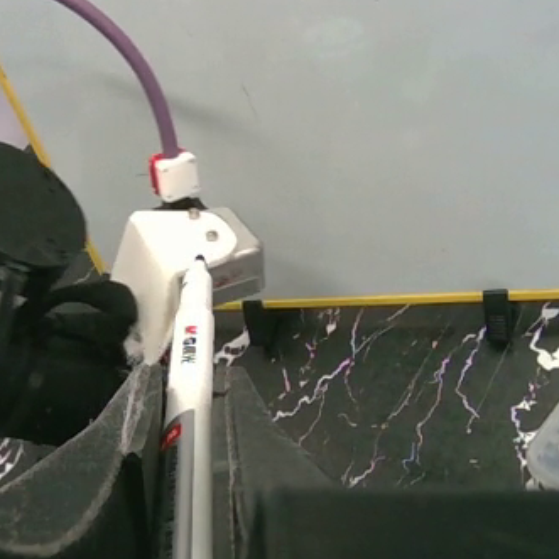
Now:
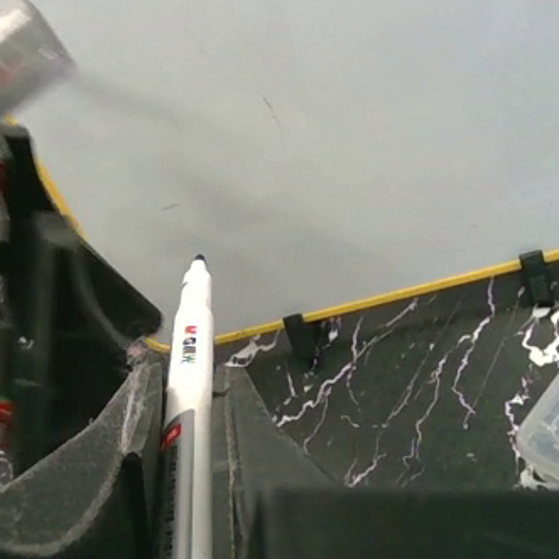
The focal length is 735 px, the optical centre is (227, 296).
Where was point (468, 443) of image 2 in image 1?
[471, 448]
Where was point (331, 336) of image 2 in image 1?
[329, 329]
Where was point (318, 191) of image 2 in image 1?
[322, 179]
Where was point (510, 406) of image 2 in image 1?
[516, 411]
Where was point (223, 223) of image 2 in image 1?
hidden
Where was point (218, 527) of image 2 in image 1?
on the gripper
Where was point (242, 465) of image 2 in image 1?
on the gripper
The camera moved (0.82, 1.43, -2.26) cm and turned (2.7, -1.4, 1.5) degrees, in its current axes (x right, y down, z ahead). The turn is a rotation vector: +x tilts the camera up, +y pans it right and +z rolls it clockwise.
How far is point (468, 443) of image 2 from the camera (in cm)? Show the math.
Match in image 1: (471, 448)
Lens distortion: small
With the camera's turn undone = (471, 448) rotated by (-2.7, 1.4, -1.5) degrees = (498, 479)
Parallax in y = 479 - 443 = 36 px
Pixels from centre = 479 - 296 = 183 px
Depth = (focal length · move down - pixels from centre · move ahead) / parallax = (735 · 1.43 - 183 · (-2.26)) / 36 = (1051.05 - (-413.58)) / 36 = 1464.63 / 36 = 40.7 cm
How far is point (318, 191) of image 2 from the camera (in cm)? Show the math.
Match in image 1: (322, 179)
Lens distortion: small
With the camera's turn undone = (322, 179) rotated by (-2.7, 1.4, -1.5) degrees = (337, 211)
Parallax in y = 211 - 191 = 20 px
Pixels from centre = 211 - 296 = -85 px
Depth = (focal length · move down - pixels from centre · move ahead) / parallax = (735 · 1.43 - (-85) · (-2.26)) / 20 = (1051.05 - 192.1) / 20 = 858.95 / 20 = 42.9 cm
